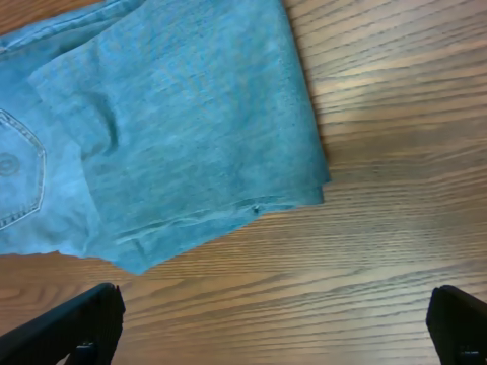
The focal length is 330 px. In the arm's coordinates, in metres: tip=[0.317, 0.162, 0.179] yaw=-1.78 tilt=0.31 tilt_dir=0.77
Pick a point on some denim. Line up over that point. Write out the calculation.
Denim: pixel (137, 142)
Where the gripper would land: (336, 167)
Offset right in the image ≈ -0.185 m
Offset up in the image ≈ 0.015 m
Image right, in the arm's axes = (cos(yaw), sin(yaw)) = (cos(-1.78), sin(-1.78)) = (-0.208, -0.978)
Image up, in the arm's axes = (-sin(yaw), cos(yaw)) = (0.978, -0.208)
Move = offset right × image right + offset up × image up = -0.185 × (-0.208, -0.978) + 0.015 × (0.978, -0.208) = (0.053, 0.178) m
New position = tip + move = (0.317, 0.162) + (0.053, 0.178) = (0.370, 0.340) m
Distance to move = √(0.053² + 0.178²) = 0.186 m
Lined up before the move (within 0.02 m)? 0.186 ≥ 0.02, so no
